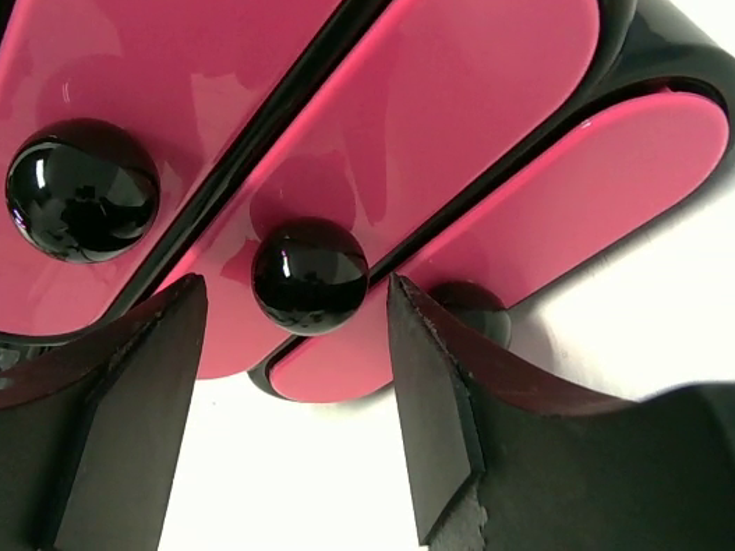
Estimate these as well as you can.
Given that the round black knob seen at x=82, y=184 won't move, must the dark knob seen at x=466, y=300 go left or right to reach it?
left
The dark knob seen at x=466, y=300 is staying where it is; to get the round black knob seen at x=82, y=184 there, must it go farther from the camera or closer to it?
farther
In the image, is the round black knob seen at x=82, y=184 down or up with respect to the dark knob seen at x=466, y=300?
up
